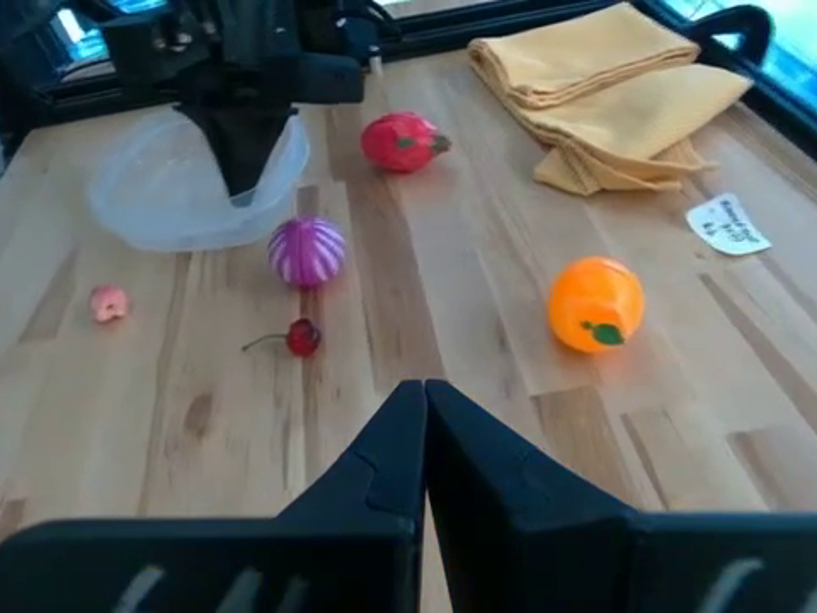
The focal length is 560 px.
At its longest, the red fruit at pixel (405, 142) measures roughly 3.0 inches.
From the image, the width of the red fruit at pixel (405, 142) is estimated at 1.9 inches.
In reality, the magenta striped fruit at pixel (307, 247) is 2.1 inches wide.
